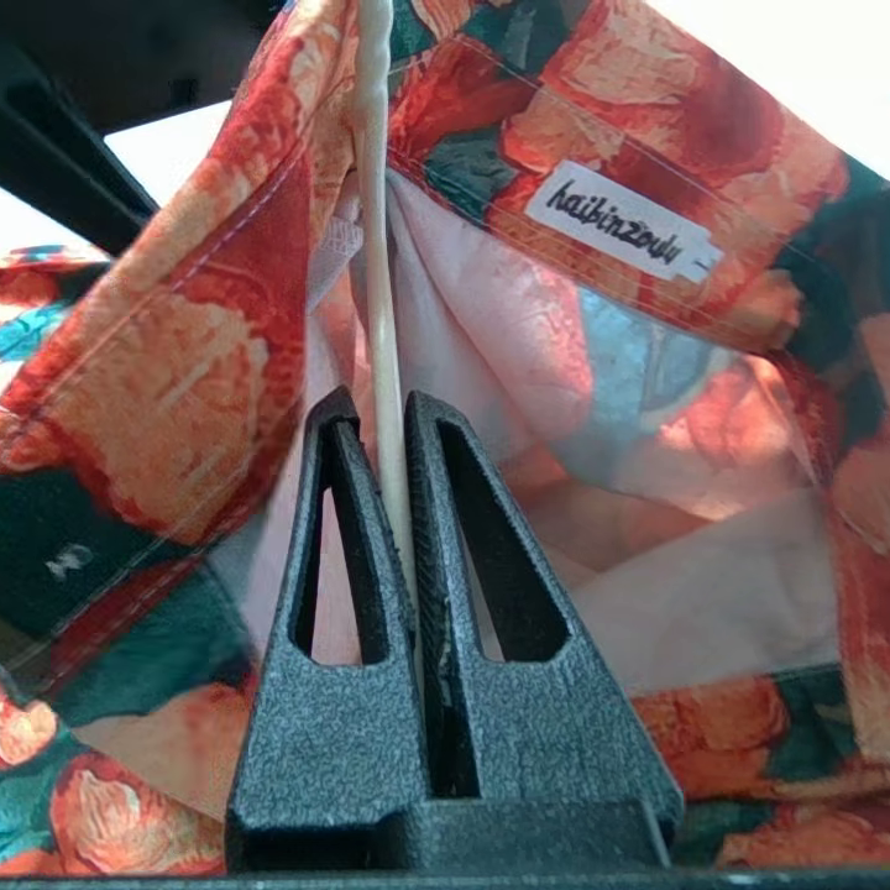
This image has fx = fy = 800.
Side to side, the width of the white neck label is about 0.5 inches.
From where the picture was taken, the white neck label is about 6.5 inches away.
